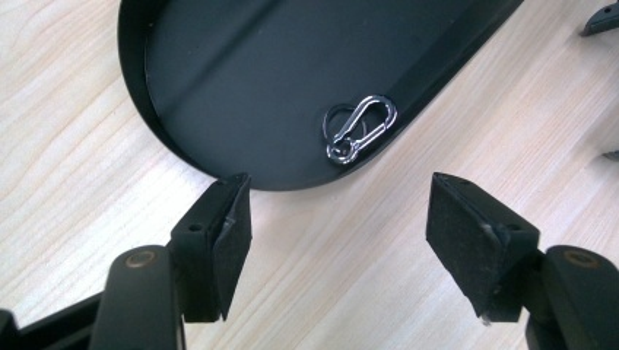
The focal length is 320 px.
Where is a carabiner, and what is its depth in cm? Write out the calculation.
Position in the image: (345, 148)
Edges: (331, 158), (389, 100)
Size in pixels = √((389 − 331)² + (158 − 100)²) = 82 px
Real size ≈ 4.8 cm
Distance = focal length × real size ÷ size in pixels = 320 × 4.8 ÷ 82 = 18.7 cm
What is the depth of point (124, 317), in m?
0.05
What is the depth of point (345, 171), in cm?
18.5
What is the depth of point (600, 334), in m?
0.05
